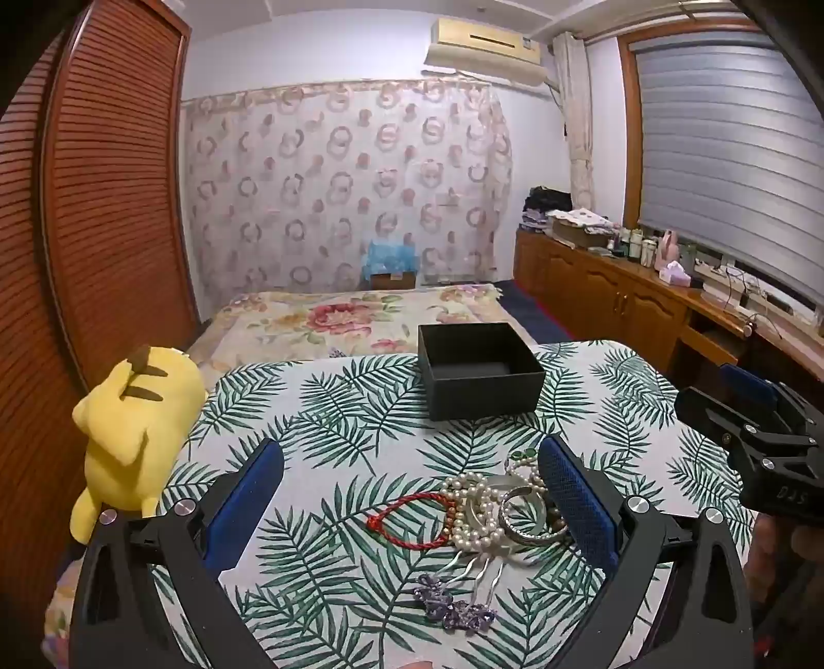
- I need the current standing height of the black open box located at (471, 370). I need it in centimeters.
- Its top is 5.7 cm up.
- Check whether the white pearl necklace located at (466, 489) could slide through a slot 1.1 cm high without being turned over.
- Nope.
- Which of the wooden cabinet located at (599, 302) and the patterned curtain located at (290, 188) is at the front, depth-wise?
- The wooden cabinet is in front.
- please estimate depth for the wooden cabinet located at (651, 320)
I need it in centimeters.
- 116.4 cm, roughly.
